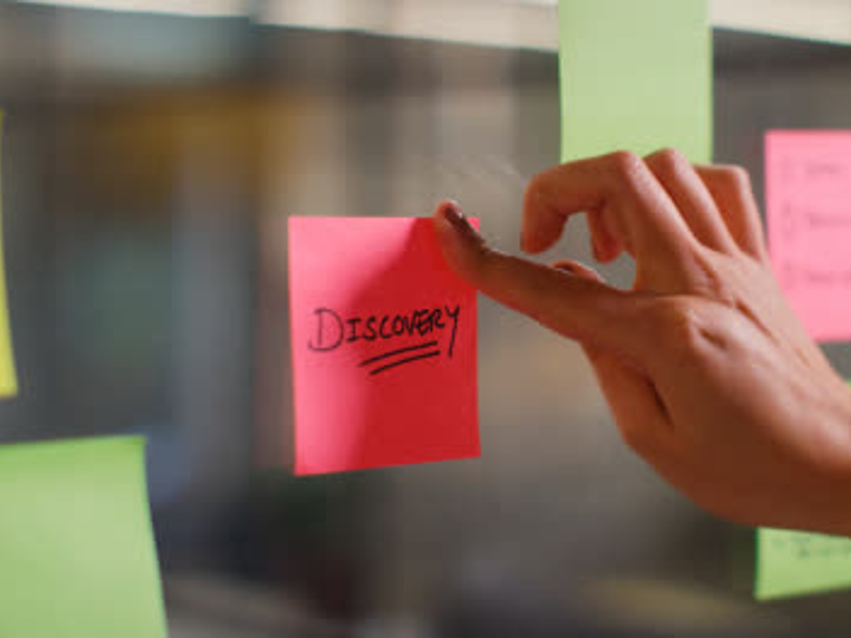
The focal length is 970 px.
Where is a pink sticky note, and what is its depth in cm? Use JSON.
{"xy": [380, 346], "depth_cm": 28.0}
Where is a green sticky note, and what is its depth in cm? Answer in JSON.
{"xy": [815, 552], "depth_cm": 35.4}
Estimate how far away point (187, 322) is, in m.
0.27
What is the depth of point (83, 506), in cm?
26.1
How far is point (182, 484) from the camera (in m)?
0.27
